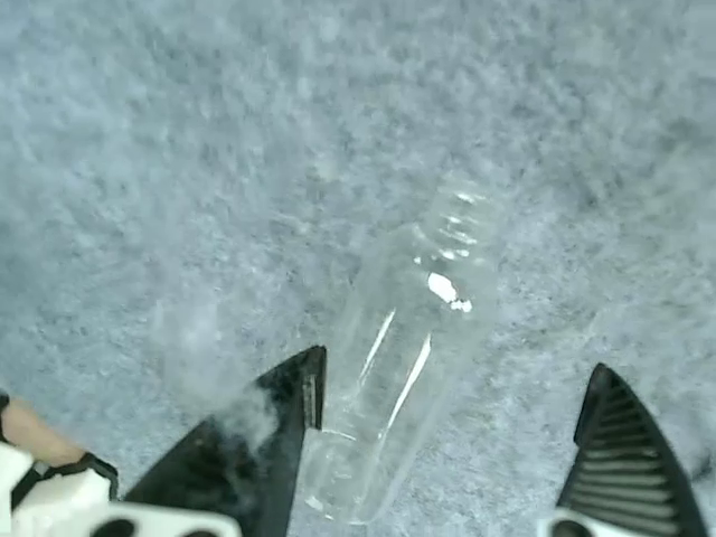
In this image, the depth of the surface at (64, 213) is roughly 16.4 cm.
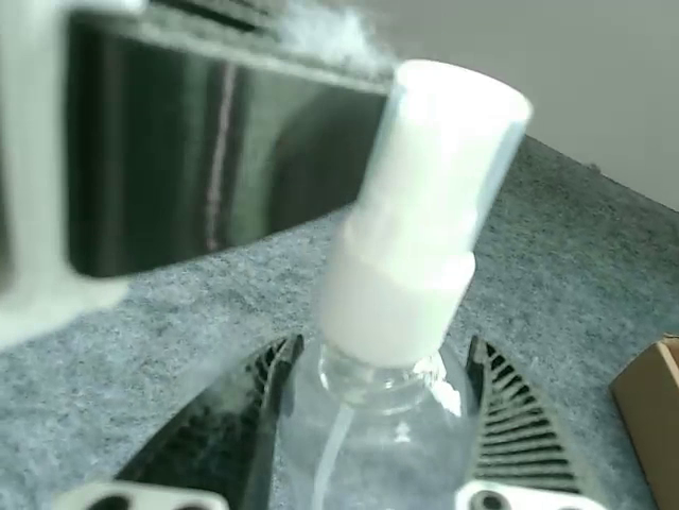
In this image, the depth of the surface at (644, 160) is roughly 39.7 cm.
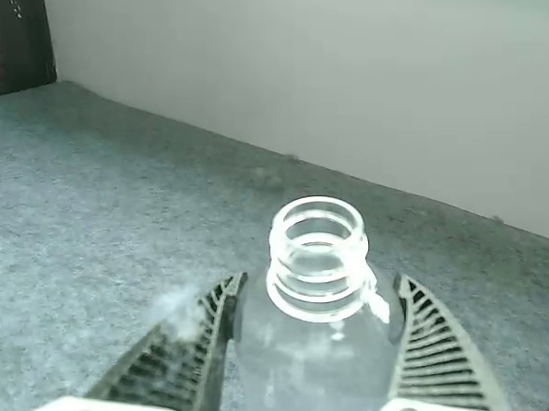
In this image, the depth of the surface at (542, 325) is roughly 30.5 cm.
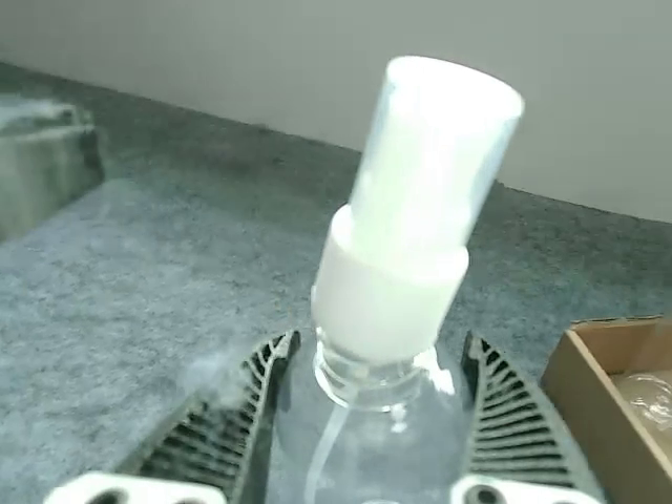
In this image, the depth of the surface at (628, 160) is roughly 40.1 cm.
